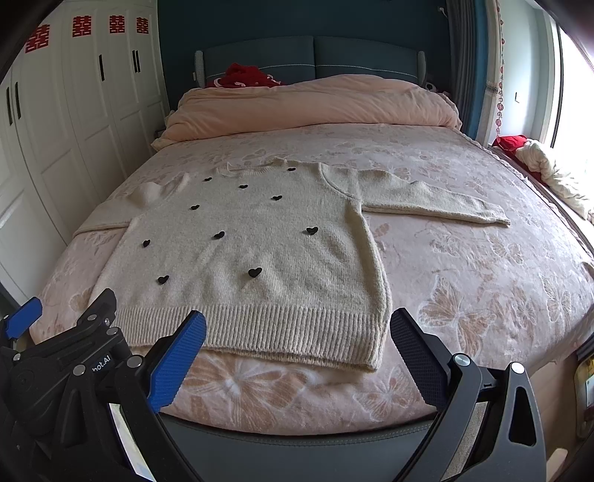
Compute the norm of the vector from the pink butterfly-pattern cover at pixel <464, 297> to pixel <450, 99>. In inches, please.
Roughly 75.6 inches.

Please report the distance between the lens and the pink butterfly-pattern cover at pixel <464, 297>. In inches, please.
Close to 10.3 inches.

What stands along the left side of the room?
It is a row of white wardrobe doors with dark handles.

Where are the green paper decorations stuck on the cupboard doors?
The paper decorations are red, not green, and they are near the tops of the doors.

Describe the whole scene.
A bedroom is seen from a gripper with black and blue fingers at the bottom of the view. A knitted sweater is spread out on a large bed, with a folded peach quilt and a padded headboard behind it. There are white wardrobes on one side and curtains by a bright window on the other.

